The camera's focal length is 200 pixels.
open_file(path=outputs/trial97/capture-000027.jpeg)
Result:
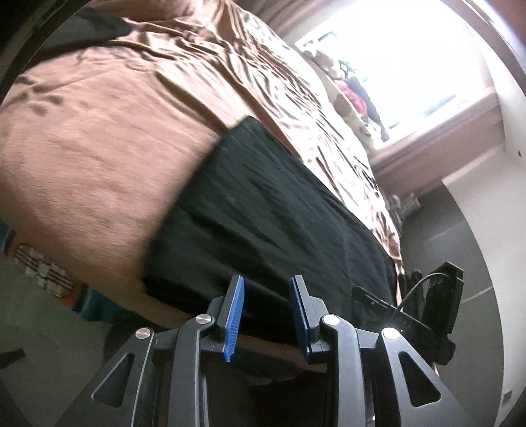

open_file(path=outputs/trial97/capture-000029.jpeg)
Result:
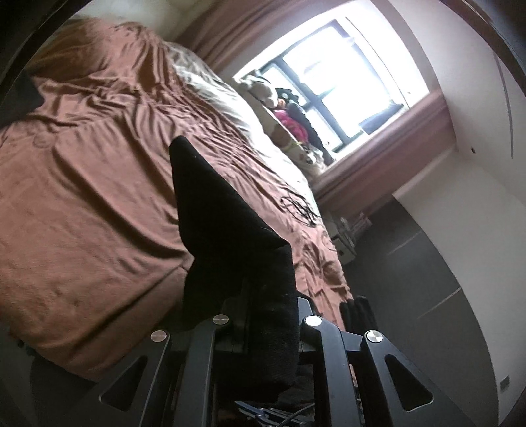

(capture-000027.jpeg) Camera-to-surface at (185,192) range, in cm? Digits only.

15.7

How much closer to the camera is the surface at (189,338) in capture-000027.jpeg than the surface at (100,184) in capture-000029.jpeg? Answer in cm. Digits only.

19.7

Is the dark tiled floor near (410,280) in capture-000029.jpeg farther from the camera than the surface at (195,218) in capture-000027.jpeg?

yes

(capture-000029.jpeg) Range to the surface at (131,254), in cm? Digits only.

24.4

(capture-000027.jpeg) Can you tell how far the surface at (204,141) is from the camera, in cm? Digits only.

23.0

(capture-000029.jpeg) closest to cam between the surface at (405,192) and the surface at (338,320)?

surface at (338,320)

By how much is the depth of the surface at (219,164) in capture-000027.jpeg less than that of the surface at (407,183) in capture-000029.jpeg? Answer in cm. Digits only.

162.3

